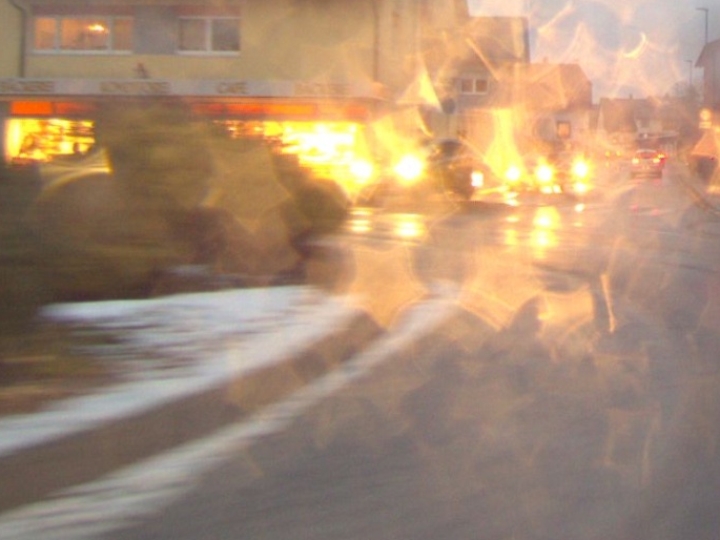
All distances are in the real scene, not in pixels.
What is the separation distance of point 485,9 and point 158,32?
34413mm

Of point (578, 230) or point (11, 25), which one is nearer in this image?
point (578, 230)

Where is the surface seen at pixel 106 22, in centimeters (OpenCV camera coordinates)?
(-793, -768, 3473)

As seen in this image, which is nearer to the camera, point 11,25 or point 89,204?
point 89,204

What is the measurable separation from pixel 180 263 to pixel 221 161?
1.24 metres

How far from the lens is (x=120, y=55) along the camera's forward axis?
34.6 m

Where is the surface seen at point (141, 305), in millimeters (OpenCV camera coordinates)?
(-1270, 183, 6713)

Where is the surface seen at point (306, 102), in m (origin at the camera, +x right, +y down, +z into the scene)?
(-1.62, -5.05, 33.06)

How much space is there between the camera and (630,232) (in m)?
16.1

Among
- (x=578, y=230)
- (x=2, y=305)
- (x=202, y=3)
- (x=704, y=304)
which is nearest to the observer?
(x=2, y=305)

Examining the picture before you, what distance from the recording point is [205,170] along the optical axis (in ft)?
28.5

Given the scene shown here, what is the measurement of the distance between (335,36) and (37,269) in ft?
92.3

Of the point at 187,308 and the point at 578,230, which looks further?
the point at 578,230

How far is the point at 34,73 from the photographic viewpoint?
34.4 m

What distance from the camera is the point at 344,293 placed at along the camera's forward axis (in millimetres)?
7911

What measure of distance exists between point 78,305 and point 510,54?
55464 millimetres

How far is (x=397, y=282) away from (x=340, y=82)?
890 inches

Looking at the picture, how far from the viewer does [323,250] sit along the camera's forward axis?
9.62m

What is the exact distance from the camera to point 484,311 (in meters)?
8.00

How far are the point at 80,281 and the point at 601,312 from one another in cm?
377

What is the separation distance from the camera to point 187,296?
7447 millimetres

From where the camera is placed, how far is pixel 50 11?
35251mm

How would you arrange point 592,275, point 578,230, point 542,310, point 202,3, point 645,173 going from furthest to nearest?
point 645,173 > point 202,3 > point 578,230 > point 592,275 > point 542,310
